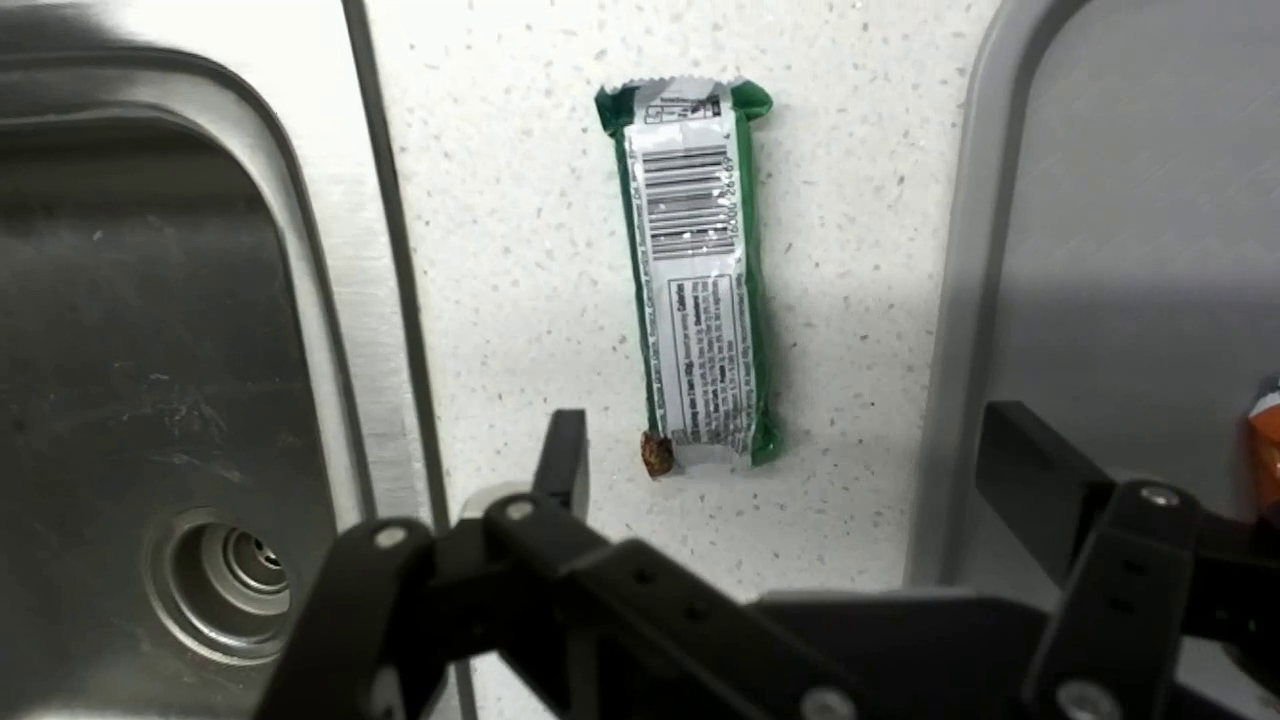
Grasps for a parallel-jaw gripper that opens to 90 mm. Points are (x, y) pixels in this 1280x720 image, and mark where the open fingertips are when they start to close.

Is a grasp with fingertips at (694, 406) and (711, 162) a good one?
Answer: No

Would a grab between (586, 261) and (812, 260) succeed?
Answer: Yes

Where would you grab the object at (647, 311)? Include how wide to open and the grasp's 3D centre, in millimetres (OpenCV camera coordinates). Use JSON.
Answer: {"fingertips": [[610, 296], [795, 280]], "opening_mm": 61, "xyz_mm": [18, -21, 240]}

